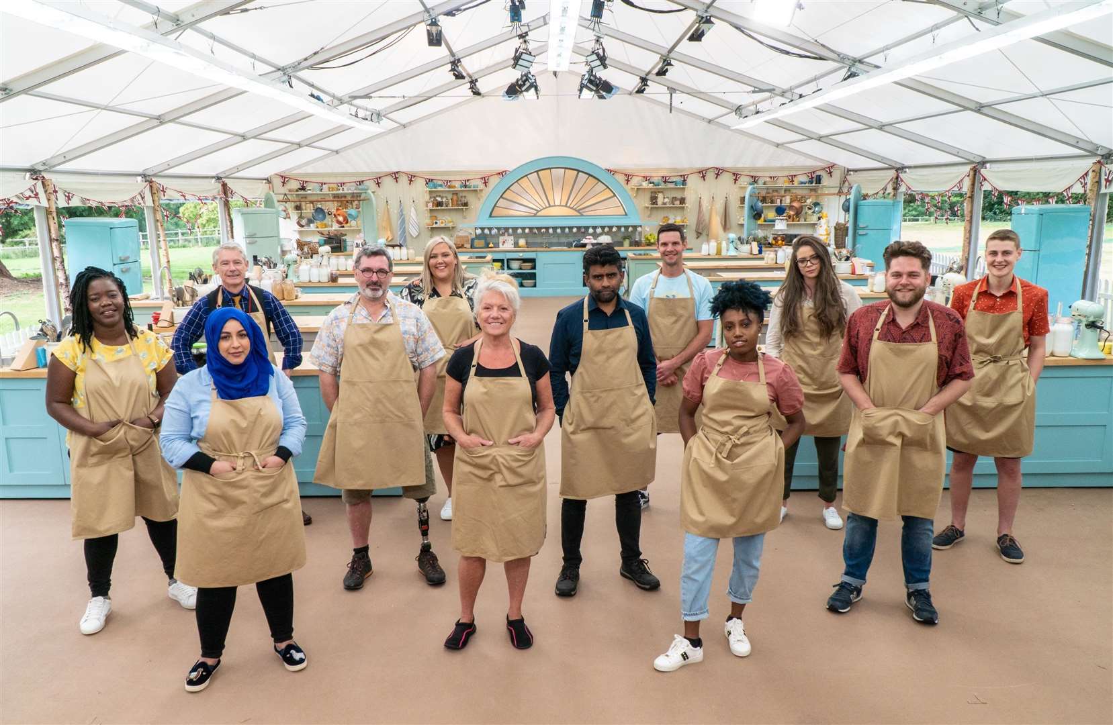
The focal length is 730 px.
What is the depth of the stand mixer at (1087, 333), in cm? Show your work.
Edge pixels: (1087, 300), (1087, 359)
Real size ~ 34.0 cm
Size in the image = 359 - 300 = 59 px
Distance = focal length * real size / size in the image = 730 * 34.0 / 59 = 420.7 cm
